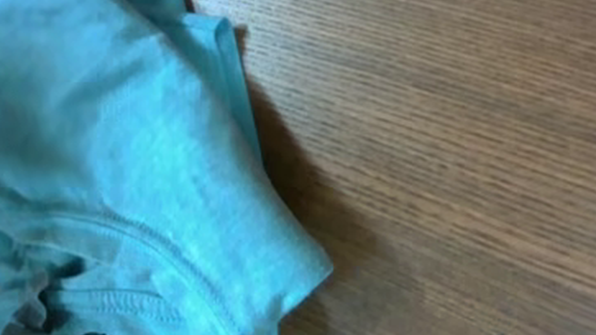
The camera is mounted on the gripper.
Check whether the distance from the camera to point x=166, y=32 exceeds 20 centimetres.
yes

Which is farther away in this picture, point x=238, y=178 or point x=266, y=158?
point x=266, y=158

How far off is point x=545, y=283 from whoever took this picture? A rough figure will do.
roughly 19 centimetres

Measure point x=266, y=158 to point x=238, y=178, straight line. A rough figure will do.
roughly 3 centimetres

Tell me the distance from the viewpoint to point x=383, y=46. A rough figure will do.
roughly 21 centimetres

